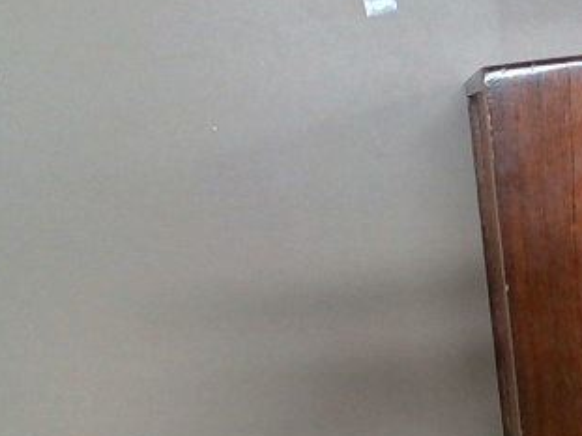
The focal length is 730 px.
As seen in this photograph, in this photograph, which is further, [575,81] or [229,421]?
[229,421]

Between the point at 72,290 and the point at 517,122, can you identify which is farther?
the point at 72,290

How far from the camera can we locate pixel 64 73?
0.61 metres

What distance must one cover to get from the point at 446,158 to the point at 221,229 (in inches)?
7.47

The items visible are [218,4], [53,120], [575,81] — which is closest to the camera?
[575,81]

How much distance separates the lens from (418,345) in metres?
0.59

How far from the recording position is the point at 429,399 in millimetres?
592

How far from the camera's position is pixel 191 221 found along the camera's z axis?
1.990 ft

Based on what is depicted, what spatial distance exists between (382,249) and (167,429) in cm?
24.0

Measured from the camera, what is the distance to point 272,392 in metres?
0.62

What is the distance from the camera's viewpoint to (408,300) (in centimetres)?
58.3

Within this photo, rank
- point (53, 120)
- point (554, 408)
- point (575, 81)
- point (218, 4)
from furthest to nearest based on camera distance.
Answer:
point (53, 120)
point (218, 4)
point (554, 408)
point (575, 81)

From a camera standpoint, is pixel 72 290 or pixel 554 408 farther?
pixel 72 290

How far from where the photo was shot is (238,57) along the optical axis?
579 millimetres

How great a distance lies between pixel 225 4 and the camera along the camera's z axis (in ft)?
1.89

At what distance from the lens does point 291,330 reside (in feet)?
1.98

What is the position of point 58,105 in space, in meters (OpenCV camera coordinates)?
(-0.183, -0.090, 0.612)

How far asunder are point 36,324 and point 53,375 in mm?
45

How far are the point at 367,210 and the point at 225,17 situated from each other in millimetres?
187

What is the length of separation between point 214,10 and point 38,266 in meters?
0.26

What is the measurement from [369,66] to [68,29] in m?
0.24

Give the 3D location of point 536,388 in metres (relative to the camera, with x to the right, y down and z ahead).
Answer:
(0.128, 0.089, 0.367)

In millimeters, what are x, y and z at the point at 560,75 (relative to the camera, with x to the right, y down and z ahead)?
(133, -70, 342)
